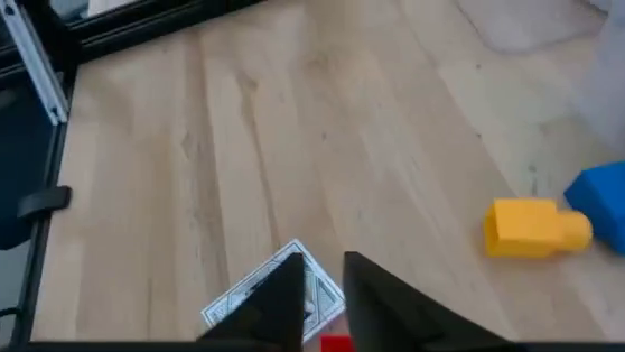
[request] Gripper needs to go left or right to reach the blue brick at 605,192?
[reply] With the gripper as reference, the blue brick at 605,192 sits to the right.
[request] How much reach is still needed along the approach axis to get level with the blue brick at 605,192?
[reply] Counting only the direction the gripper points, the blue brick at 605,192 is ahead of the jaw tips by 0.126 m.
